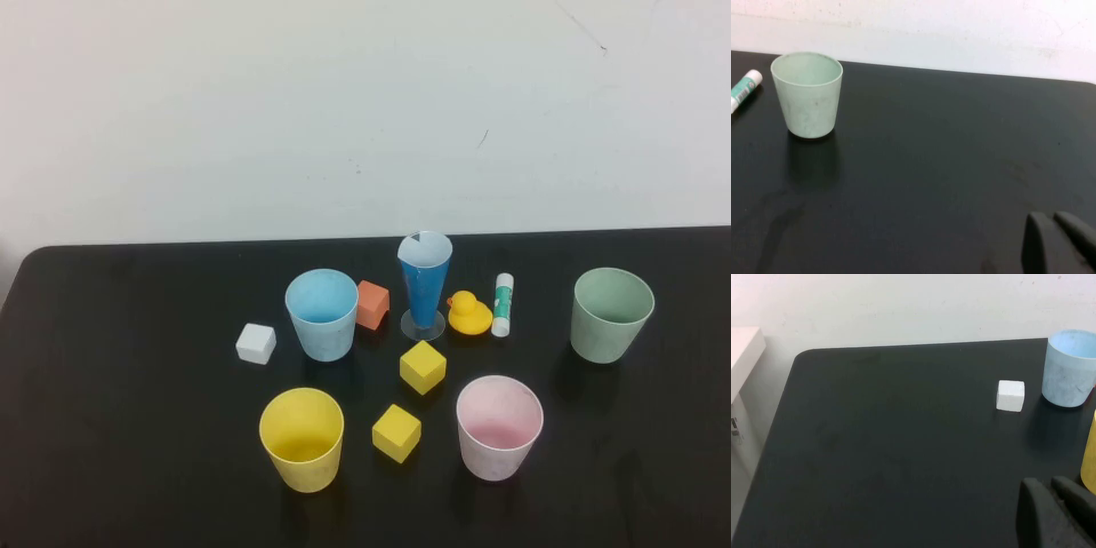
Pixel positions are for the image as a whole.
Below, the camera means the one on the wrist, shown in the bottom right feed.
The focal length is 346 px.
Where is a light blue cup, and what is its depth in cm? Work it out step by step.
Location: (1069, 368)
Edge pixels: (1069, 330), (1069, 407)
Size in pixels = 407 - 330 = 77 px
True size: about 10.7 cm
Distance = focal length * true size / size in pixels = 346 * 10.7 / 77 = 48.1 cm
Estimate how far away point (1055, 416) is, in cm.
47.7
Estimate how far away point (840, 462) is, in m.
0.42
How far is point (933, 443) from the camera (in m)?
0.44
